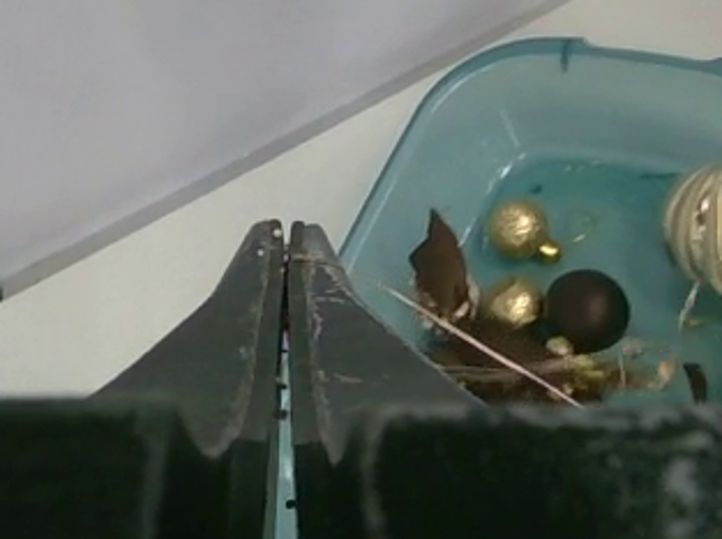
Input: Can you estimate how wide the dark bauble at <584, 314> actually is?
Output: 4.5 centimeters.
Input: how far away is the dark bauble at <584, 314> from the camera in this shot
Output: 50.1 centimeters.
